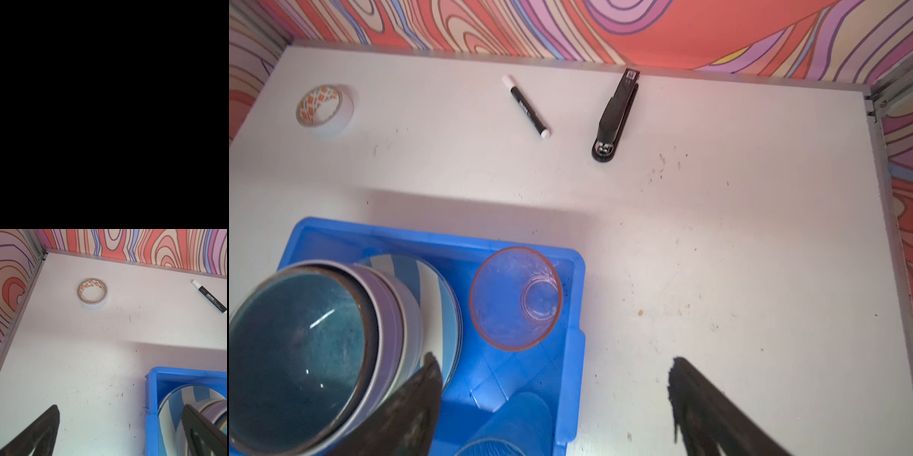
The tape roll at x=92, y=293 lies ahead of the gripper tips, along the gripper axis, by 363 mm.
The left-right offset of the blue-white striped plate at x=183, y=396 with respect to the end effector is 136 mm right.
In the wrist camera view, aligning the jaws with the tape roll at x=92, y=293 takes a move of 87 mm left and 30 mm up.
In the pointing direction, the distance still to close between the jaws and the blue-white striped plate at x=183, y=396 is 129 mm.
